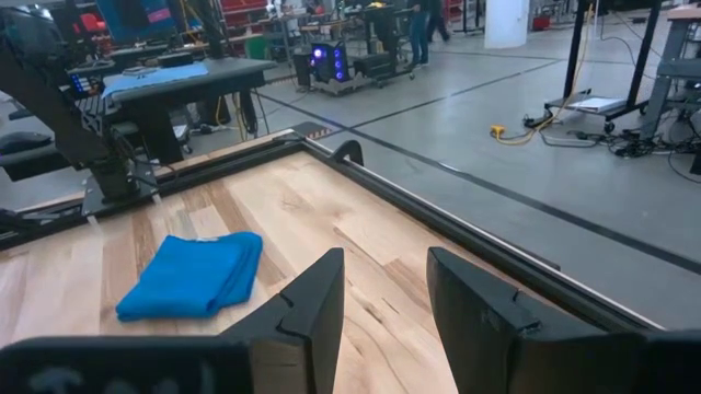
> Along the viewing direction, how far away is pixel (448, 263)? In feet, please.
0.3 feet
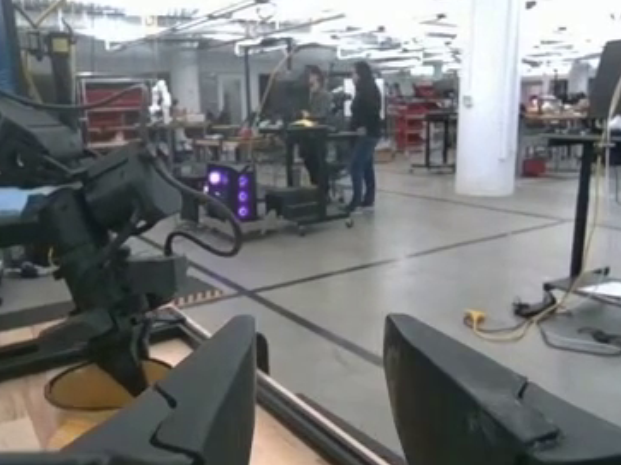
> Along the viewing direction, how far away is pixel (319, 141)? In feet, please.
17.5 feet
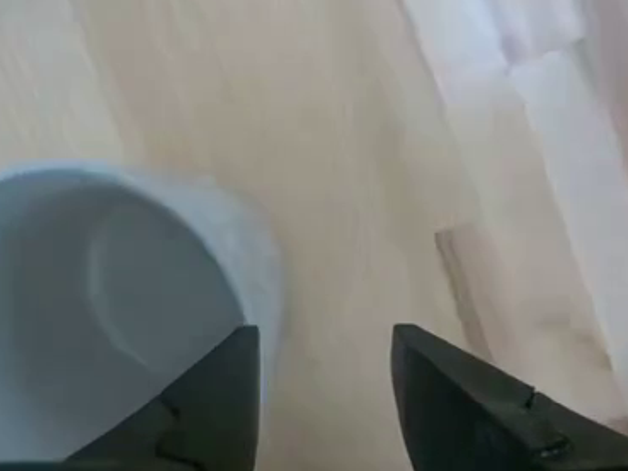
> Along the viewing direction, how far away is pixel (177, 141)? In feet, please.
0.7 feet
